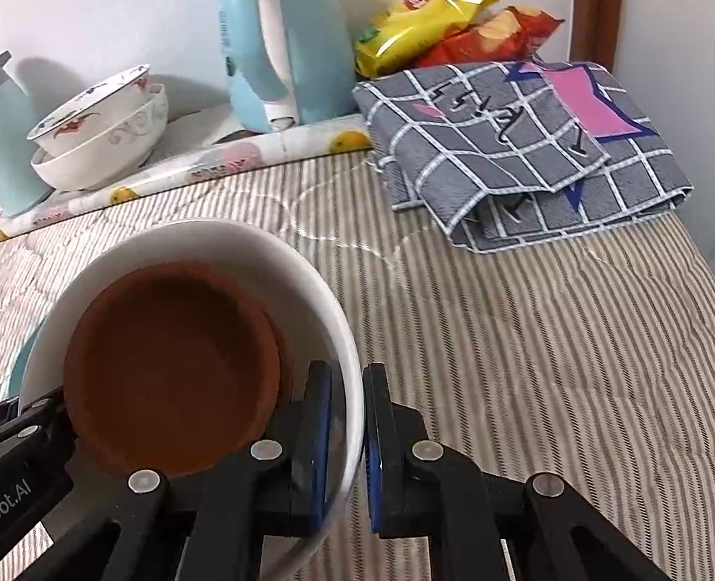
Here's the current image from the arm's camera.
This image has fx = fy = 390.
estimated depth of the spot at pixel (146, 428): 10.5 cm
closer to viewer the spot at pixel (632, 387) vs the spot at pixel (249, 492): the spot at pixel (249, 492)
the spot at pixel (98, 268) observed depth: 12.1 cm
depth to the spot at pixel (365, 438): 8.8 cm
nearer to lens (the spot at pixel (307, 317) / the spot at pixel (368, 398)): the spot at pixel (368, 398)
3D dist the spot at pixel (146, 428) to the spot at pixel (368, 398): 7.2 cm
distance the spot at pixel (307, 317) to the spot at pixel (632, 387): 21.0 cm
